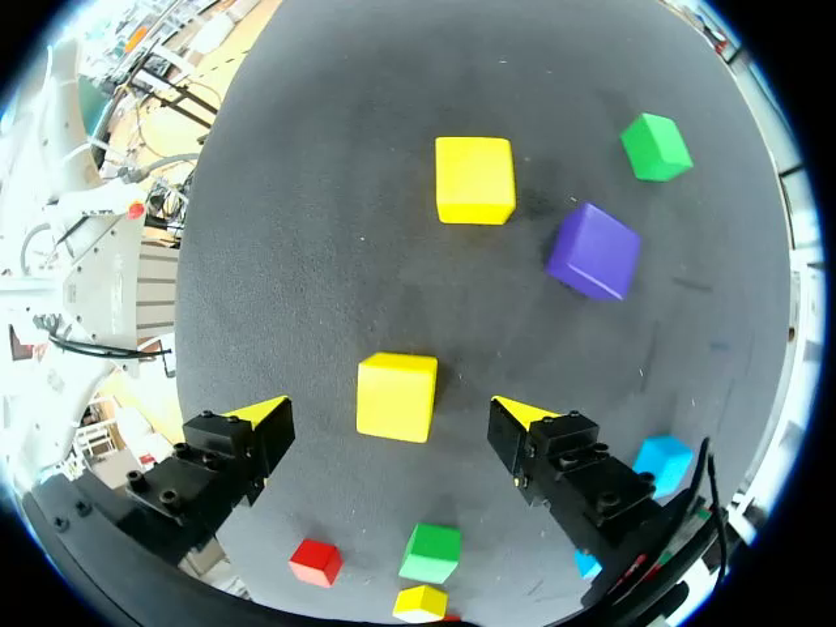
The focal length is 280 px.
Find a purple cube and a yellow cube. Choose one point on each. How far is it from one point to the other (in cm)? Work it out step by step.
Purple cube: at (593, 252), depth ≈ 8.5 cm
Yellow cube: at (396, 396), depth ≈ 10.2 cm
Difference in the image plane ≈ 9.2 cm
Depth difference = 10.2 - 8.5 = 1.7 cm
Straight-line distance = sqrt(difference in the image plane^2 + depth difference^2) = sqrt(9.2^2 + 1.7^2) = 9.4 cm
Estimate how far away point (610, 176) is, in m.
0.105
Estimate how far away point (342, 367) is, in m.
0.138
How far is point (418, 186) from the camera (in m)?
0.127
